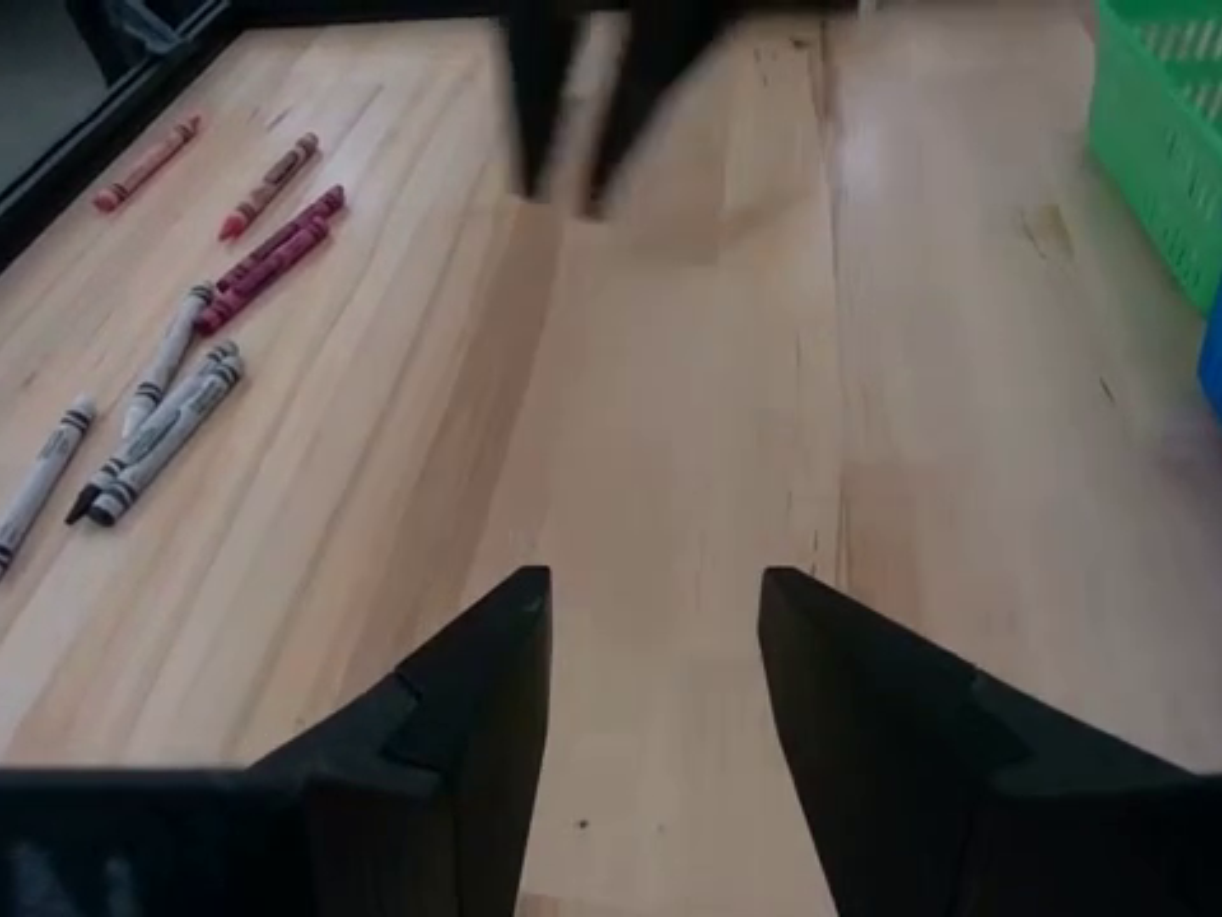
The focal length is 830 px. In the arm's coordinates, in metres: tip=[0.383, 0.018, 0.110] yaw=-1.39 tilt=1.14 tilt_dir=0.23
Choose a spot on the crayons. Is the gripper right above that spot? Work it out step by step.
Crayons: at (159, 403)
Spot straight below the gripper: (691, 895)
Gap right in the picture ≈ -0.188 m
Gap up in the picture ≈ 0.175 m
Picture right, in the arm's axes = (cos(yaw), sin(yaw)) = (cos(-1.39), sin(-1.39)) = (0.180, -0.984)
Picture up, in the arm's axes = (-sin(yaw), cos(yaw)) = (0.984, 0.180)
Move = gap right × picture right + gap up × picture up = -0.188 × (0.180, -0.984) + 0.175 × (0.984, 0.180) = (0.138, 0.216) m
Target = tip + move = (0.383, 0.018) + (0.138, 0.216) = (0.521, 0.234) m
Length of the move = √(0.138² + 0.216²) = 0.256 m
Lined up (within 0.02 m)? 0.256 ≥ 0.02, so no
